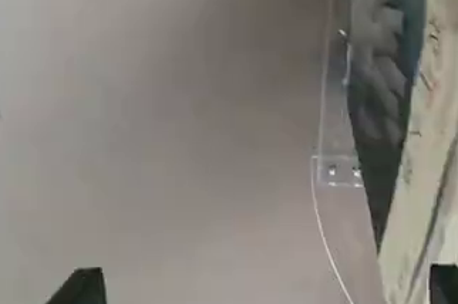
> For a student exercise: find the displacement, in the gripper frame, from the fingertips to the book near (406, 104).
right: 5.5 centimeters, up: 3.0 centimeters, forward: 10.1 centimeters
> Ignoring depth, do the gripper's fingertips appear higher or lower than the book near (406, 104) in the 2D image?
lower
